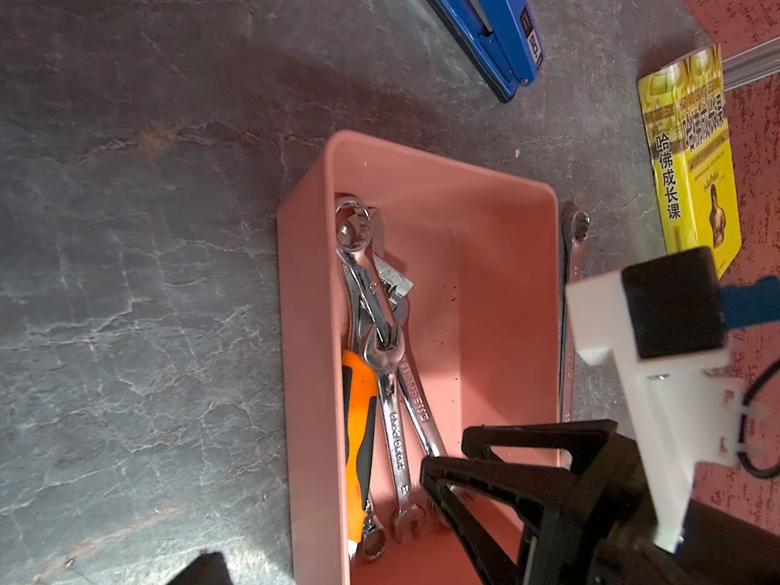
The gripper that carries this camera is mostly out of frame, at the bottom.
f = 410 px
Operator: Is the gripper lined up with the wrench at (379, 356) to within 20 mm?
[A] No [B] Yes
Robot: A
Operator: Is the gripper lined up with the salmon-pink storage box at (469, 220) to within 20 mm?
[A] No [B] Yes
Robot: A
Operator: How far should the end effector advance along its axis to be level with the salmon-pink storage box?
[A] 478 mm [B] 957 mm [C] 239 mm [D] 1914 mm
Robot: C
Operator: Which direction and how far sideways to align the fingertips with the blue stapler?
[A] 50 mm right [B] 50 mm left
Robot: A
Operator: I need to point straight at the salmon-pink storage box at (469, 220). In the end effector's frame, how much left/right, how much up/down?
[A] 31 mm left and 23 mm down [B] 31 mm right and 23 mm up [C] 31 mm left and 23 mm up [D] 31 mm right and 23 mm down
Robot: B
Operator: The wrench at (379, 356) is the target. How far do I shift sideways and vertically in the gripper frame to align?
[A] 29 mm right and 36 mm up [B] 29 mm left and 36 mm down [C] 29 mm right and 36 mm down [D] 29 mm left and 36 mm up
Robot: B
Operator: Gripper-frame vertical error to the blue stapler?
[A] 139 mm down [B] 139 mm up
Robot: B
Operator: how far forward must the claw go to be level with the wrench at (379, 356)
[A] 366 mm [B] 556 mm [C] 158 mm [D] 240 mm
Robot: C
